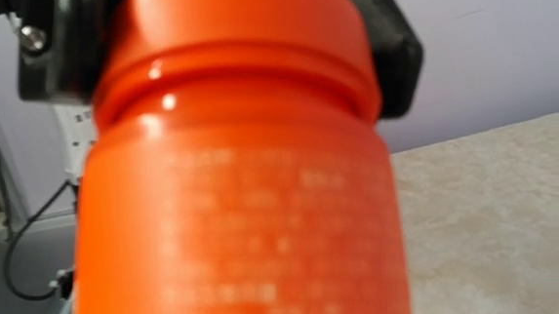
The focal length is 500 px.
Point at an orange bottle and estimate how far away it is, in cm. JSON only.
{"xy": [241, 229], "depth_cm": 5.6}
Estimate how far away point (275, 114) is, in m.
0.06
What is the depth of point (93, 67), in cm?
7.6
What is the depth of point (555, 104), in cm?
77.8
